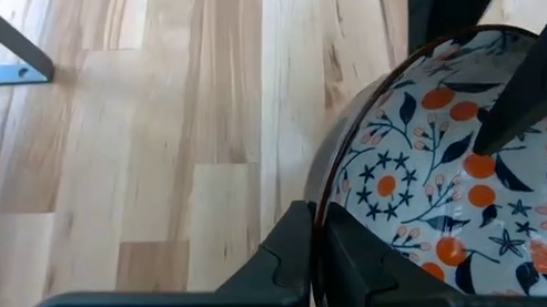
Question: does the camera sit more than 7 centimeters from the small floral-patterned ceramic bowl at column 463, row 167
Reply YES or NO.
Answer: YES

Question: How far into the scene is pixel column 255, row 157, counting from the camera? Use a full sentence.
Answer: The distance between the lens and pixel column 255, row 157 is 24.0 centimeters.

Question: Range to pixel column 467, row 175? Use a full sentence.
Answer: Relative to the camera, pixel column 467, row 175 sits at a depth of 15.6 centimeters.

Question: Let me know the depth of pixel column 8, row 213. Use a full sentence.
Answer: The z-distance from the camera to pixel column 8, row 213 is 23.6 centimeters.

